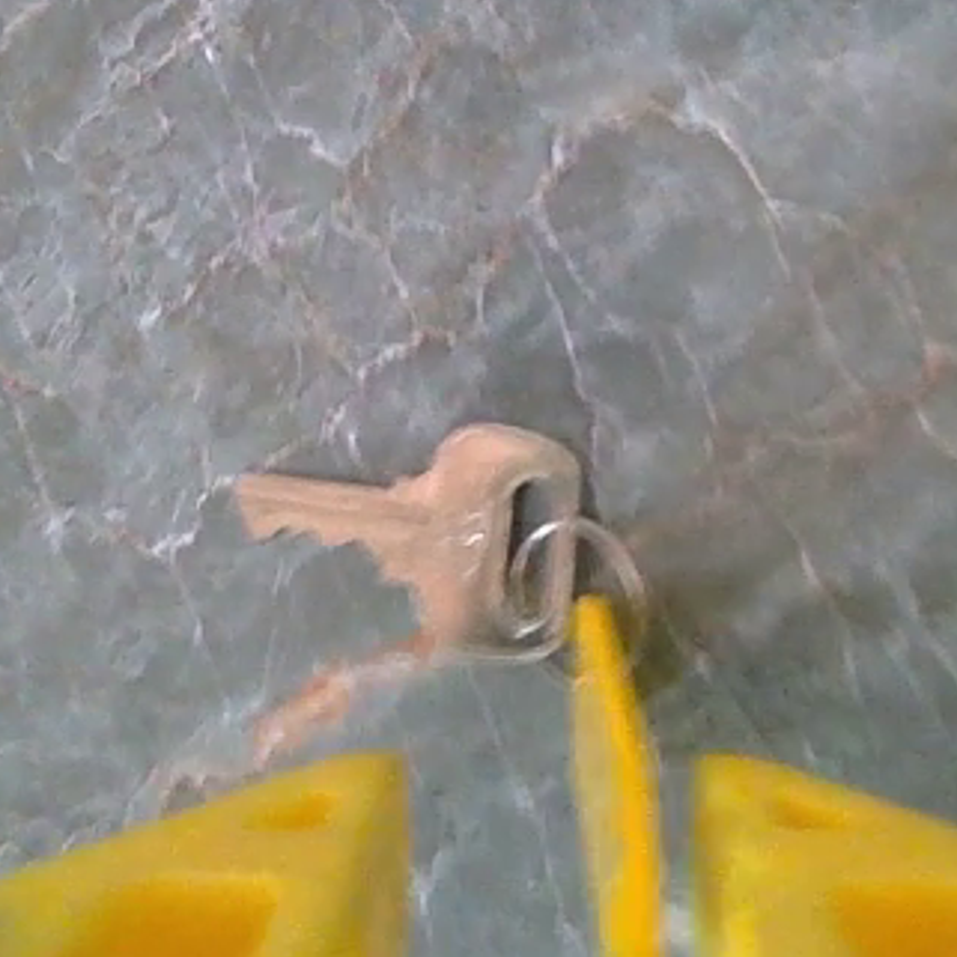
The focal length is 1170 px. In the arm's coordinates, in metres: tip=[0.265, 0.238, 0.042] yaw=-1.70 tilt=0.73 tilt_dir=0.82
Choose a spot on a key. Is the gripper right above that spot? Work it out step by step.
Key: at (406, 529)
Spot straight below the gripper: (712, 715)
Gap right in the image ≈ -0.039 m
Gap up in the image ≈ 0.014 m
Image right, in the arm's axes = (cos(yaw), sin(yaw)) = (cos(-1.70), sin(-1.70)) = (-0.129, -0.992)
Image up, in the arm's axes = (-sin(yaw), cos(yaw)) = (0.992, -0.129)
Move = gap right × image right + gap up × image up = -0.039 × (-0.129, -0.992) + 0.014 × (0.992, -0.129) = (0.019, 0.037) m
New position = tip + move = (0.265, 0.238) + (0.019, 0.037) = (0.284, 0.275) m
Distance to move = √(0.019² + 0.037²) = 0.042 m
Lined up (within 0.02 m)? 0.042 ≥ 0.02, so no
